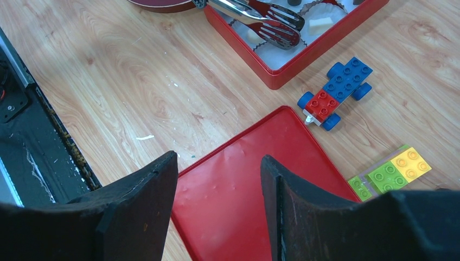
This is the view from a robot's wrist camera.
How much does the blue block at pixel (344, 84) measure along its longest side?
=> around 62 mm
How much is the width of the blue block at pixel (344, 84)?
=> around 37 mm
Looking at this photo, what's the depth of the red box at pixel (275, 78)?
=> around 335 mm
